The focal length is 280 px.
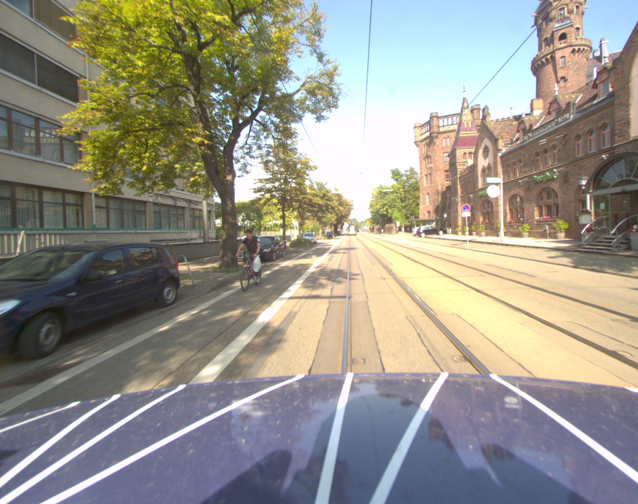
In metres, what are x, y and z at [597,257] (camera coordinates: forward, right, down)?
(10.74, 12.06, 0.27)

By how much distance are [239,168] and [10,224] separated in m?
13.2

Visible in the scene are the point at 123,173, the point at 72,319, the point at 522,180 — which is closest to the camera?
the point at 72,319

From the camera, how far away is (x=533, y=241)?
18605 millimetres

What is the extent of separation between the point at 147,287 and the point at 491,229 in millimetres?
29998

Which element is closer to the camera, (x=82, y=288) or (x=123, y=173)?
(x=82, y=288)

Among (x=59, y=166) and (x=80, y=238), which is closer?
(x=59, y=166)

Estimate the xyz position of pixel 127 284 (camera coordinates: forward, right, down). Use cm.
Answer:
(580, -354, 59)

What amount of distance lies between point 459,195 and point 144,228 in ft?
117

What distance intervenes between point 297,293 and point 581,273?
32.9 feet

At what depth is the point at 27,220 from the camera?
18119 mm

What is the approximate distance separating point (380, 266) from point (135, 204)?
2308cm

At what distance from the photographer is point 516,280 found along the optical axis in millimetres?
7897

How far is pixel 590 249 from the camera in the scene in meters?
11.7

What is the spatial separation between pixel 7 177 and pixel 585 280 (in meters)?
26.4

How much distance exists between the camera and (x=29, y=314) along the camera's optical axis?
426 centimetres

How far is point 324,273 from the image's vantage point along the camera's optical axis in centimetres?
1105

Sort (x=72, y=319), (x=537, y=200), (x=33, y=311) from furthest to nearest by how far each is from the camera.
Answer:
1. (x=537, y=200)
2. (x=72, y=319)
3. (x=33, y=311)

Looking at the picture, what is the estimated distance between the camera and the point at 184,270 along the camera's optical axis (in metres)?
8.92

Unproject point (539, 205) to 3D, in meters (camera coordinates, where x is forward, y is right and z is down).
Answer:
(19.94, 17.60, -3.64)

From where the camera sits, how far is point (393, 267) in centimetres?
1146

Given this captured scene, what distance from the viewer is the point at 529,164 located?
20717 mm

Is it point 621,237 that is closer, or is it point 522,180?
point 621,237
